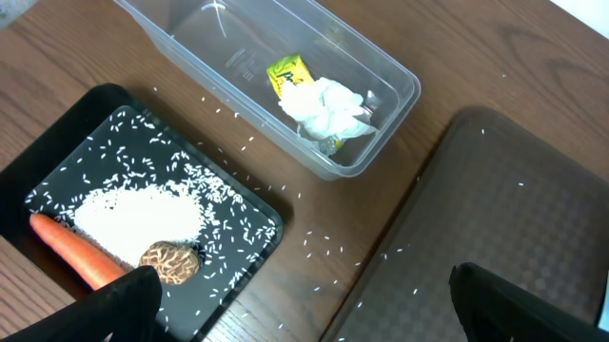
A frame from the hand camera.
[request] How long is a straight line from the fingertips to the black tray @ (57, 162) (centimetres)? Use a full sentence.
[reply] The distance from the fingertips to the black tray @ (57, 162) is 39 cm.
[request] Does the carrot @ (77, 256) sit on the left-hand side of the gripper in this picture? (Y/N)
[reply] Y
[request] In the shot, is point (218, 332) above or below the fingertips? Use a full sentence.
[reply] In the shot, point (218, 332) is below the fingertips.
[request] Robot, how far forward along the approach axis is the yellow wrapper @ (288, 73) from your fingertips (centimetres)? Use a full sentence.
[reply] Moving straight along its axis, the tool tip reaches the level of the yellow wrapper @ (288, 73) after 31 cm.
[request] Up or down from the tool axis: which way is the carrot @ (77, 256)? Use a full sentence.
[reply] In the tool frame, pointing straight at the carrot @ (77, 256) requires the gripper to move down.
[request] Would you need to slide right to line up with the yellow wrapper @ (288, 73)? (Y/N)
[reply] N
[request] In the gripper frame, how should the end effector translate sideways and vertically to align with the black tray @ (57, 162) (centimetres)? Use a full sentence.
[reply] To line the gripper up with the black tray @ (57, 162) in its own frame, it should move 29 cm left and 7 cm down.
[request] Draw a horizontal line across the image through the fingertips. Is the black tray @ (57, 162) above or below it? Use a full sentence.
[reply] In the image, the black tray @ (57, 162) is above the fingertips.
